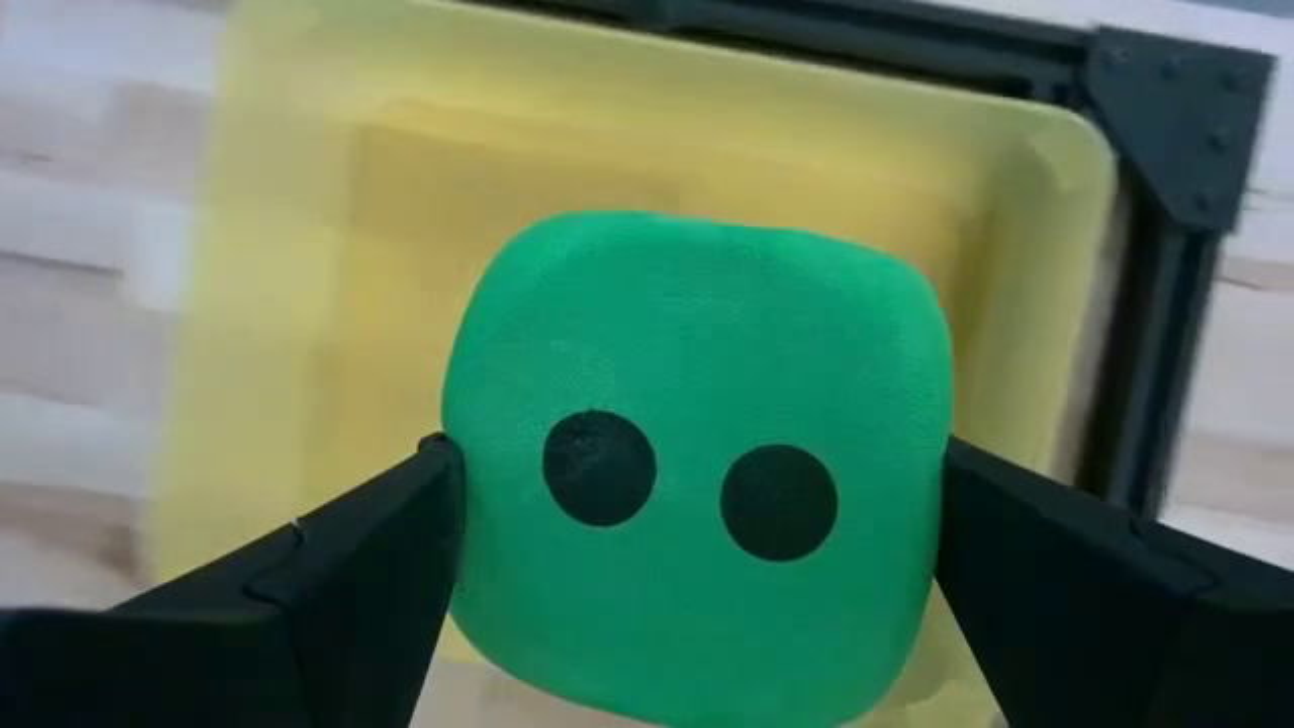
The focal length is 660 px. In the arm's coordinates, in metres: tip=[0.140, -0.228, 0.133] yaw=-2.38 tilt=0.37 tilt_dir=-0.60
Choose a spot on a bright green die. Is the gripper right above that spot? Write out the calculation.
Bright green die: at (696, 470)
Going straight down, the gripper lands at: (708, 474)
Error right in the picture ≈ -0.002 m
Error up in the picture ≈ 0.002 m
Picture right, in the arm's axes = (cos(yaw), sin(yaw)) = (cos(-2.38), sin(-2.38)) = (-0.724, -0.690)
Picture up, in the arm's axes = (-sin(yaw), cos(yaw)) = (0.690, -0.724)
Move = error right × picture right + error up × picture up = -0.002 × (-0.724, -0.690) + 0.002 × (0.690, -0.724) = (0.003, 0.000) m
New position = tip + move = (0.140, -0.228) + (0.003, 0.000) = (0.143, -0.228) m
Distance to move = √(0.003² + 0.000²) = 0.003 m
Lined up (within 0.02 m)? 0.003 < 0.02, so yes
